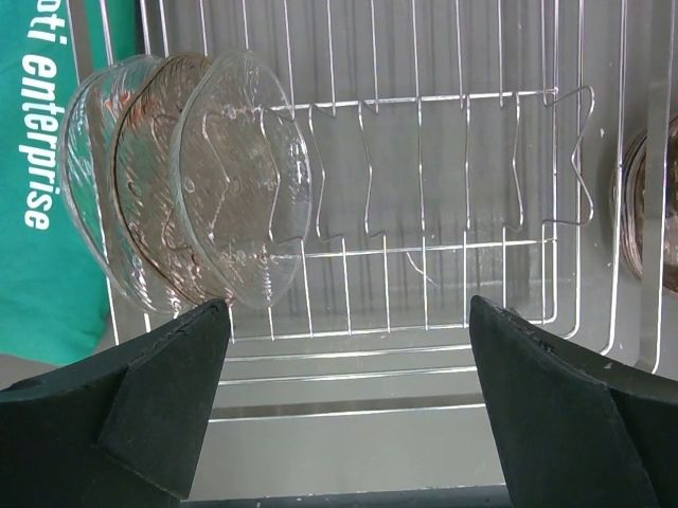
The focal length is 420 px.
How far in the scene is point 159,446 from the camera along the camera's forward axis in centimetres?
9.6

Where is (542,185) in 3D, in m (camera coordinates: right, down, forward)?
(0.159, -0.055, 0.329)

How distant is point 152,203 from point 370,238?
0.165m

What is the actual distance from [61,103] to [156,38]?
0.086 m

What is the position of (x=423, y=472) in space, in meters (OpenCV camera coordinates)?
(0.070, 0.193, 0.364)

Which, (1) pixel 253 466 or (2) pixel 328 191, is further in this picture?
(1) pixel 253 466

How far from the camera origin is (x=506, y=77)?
319 mm

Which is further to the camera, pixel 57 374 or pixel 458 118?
pixel 458 118

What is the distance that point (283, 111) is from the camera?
31.7cm

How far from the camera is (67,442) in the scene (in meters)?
0.065

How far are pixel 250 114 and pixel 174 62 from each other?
6.3cm

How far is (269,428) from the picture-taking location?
0.358 meters

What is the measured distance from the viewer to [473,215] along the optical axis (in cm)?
33.2

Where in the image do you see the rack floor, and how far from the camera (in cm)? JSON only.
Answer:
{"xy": [466, 159], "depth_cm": 32.4}

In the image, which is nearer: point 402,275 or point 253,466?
point 402,275

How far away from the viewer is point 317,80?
0.319 meters

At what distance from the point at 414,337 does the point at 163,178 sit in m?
0.226

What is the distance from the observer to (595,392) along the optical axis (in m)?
0.072
